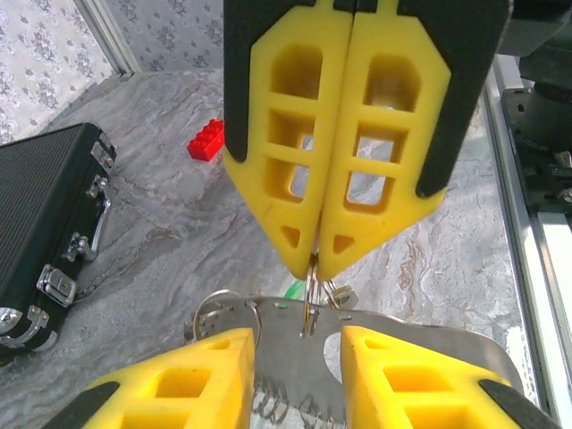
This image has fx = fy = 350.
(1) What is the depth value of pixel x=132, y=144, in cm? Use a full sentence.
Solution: In this image, the depth of pixel x=132, y=144 is roughly 53.8 cm.
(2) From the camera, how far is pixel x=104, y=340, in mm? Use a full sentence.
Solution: Looking through the camera, pixel x=104, y=340 is about 321 mm away.
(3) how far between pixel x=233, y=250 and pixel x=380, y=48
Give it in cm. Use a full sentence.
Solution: As the crow flies, pixel x=233, y=250 to pixel x=380, y=48 is 31.4 cm.
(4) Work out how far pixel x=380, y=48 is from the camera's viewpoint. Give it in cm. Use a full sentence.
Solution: Looking through the camera, pixel x=380, y=48 is about 6.5 cm away.
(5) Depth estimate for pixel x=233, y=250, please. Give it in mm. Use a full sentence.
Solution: Looking through the camera, pixel x=233, y=250 is about 363 mm away.
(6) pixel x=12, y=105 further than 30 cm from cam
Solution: yes
